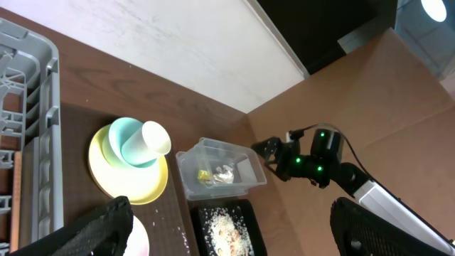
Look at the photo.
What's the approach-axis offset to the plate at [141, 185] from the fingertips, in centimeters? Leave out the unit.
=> 31.9
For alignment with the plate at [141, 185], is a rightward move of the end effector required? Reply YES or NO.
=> NO.
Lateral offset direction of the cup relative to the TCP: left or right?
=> left
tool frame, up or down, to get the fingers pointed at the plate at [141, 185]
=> down
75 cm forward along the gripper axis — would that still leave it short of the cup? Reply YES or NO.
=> NO.
